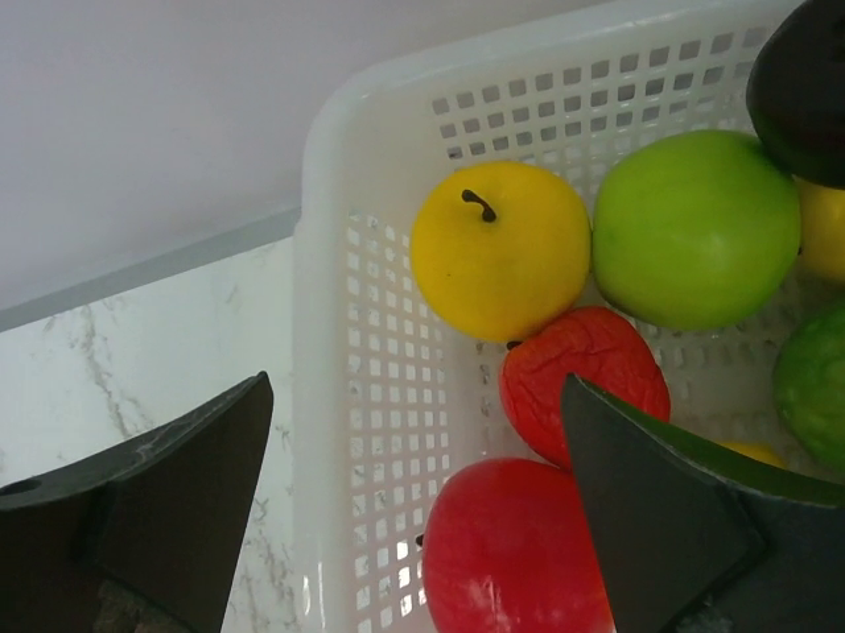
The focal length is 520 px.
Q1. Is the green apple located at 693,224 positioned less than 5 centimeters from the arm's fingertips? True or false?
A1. False.

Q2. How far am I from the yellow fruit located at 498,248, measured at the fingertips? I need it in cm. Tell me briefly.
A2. 7.9 centimeters from the fingertips.

